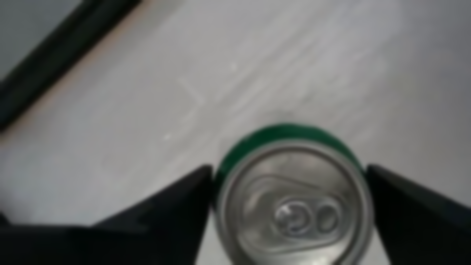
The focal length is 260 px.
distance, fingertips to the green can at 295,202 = 21 mm
